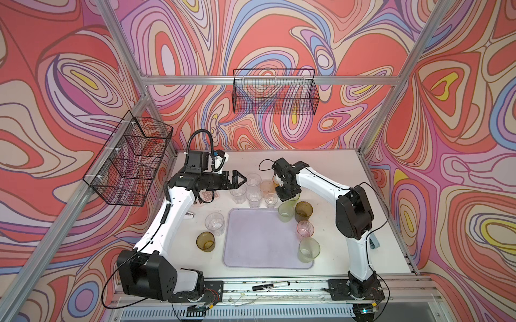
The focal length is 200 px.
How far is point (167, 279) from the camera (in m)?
0.43
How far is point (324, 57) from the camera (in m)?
0.87
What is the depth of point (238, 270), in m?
0.82
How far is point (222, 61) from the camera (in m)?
0.88
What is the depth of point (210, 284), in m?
0.76
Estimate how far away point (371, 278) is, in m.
0.65
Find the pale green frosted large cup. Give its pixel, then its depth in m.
(309, 248), 0.837 m
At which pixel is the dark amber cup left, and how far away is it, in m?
(205, 241), 0.857 m
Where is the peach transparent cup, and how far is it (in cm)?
(266, 186), 100.6 cm
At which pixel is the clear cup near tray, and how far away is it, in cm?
(215, 222), 91.6 cm
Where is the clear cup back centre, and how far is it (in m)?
(253, 180), 1.048 m
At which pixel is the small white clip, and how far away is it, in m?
(189, 215), 0.936 m
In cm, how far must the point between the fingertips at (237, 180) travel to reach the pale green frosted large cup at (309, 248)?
42.2
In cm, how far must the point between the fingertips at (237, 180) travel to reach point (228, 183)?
10.1
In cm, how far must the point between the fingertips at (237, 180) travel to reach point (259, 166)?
11.2
